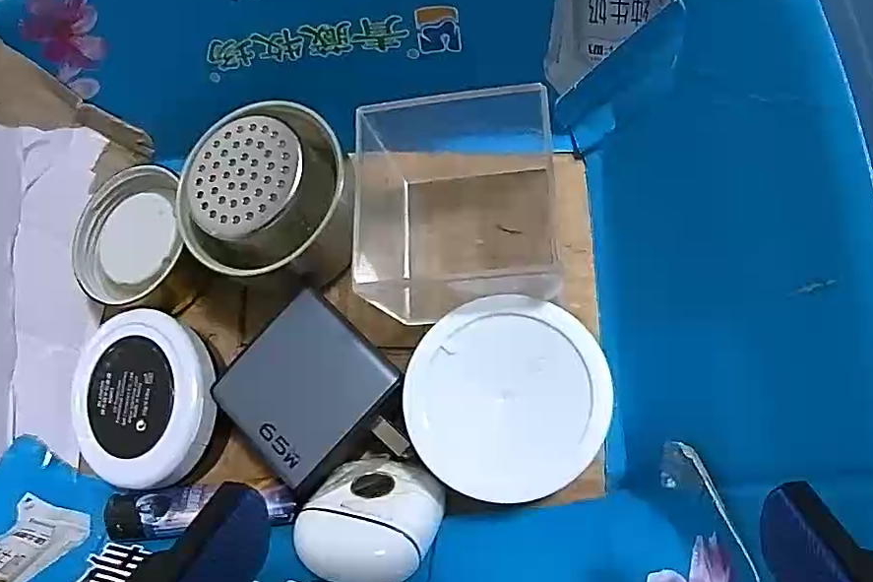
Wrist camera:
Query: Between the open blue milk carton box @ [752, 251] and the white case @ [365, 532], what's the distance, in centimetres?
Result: 14.3
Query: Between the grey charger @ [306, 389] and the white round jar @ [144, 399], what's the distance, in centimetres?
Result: 7.0
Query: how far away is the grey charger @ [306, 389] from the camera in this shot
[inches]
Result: 7.8
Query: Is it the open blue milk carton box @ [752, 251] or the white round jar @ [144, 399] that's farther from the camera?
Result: white round jar
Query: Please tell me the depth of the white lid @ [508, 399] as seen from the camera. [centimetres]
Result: 18.4
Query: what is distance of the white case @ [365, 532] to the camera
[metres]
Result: 0.175
